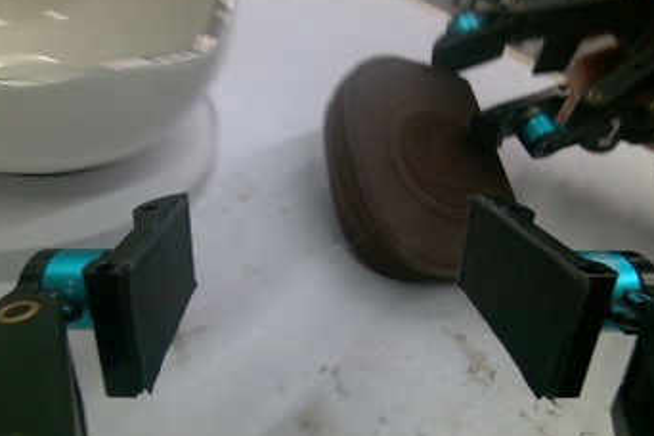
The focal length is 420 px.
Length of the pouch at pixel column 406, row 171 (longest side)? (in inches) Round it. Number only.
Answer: 4
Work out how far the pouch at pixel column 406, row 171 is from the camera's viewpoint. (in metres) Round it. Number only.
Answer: 0.18
